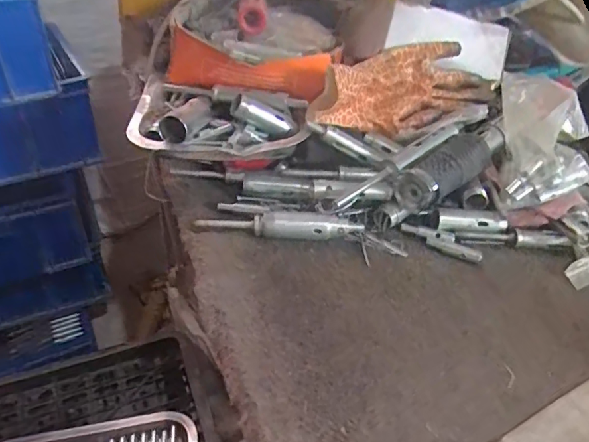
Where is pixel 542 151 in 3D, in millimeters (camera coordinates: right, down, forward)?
(247, -69, 490)

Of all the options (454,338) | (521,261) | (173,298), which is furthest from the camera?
(173,298)

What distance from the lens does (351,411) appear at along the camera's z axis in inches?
13.02

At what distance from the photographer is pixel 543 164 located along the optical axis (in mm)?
492

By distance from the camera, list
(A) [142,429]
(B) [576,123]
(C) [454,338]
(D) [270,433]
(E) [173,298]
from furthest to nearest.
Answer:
1. (E) [173,298]
2. (A) [142,429]
3. (B) [576,123]
4. (C) [454,338]
5. (D) [270,433]

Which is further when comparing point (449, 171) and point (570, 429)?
point (449, 171)

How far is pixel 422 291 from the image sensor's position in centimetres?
43.0

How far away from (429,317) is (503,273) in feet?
0.322

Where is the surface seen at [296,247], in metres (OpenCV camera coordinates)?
(0.002, 0.024, 0.451)

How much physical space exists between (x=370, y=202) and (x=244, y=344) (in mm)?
207

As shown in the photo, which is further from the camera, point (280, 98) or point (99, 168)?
point (99, 168)

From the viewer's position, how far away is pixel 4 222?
28.10 inches

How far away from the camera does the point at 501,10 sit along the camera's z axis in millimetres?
583

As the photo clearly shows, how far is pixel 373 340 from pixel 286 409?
0.311 ft

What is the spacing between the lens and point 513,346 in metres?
0.386

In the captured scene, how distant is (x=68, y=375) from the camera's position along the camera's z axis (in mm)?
699

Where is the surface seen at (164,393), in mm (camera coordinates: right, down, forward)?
(-186, 247, 702)

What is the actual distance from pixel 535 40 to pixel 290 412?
1.771ft

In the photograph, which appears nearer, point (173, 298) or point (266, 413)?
point (266, 413)

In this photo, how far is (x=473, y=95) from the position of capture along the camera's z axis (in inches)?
21.54

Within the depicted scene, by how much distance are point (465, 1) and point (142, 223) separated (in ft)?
3.227

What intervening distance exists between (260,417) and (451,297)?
0.661ft

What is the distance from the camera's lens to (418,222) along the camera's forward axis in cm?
49.7
